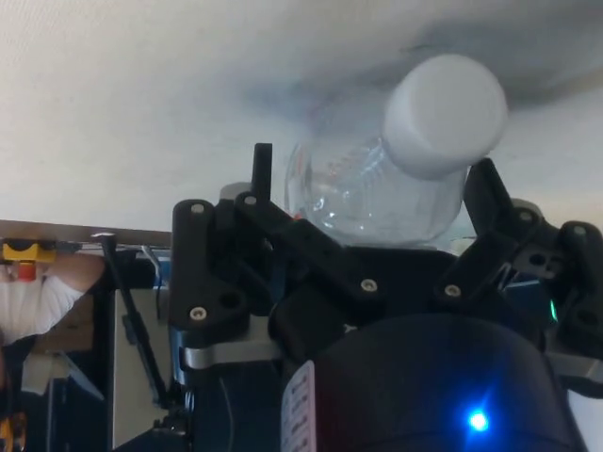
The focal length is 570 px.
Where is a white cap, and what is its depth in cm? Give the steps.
Pixel: (446, 115)
Endpoints: (415, 68), (470, 164)
Apparent size = sqrt((470 - 415)^2 + (164 - 68)^2) = 111 px
Real size: about 3.2 cm
Depth = focal length * real size / apparent size = 570 * 3.2 / 111 = 16.4 cm
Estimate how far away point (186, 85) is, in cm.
22.5
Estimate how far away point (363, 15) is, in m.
0.171
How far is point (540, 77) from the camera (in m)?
0.217
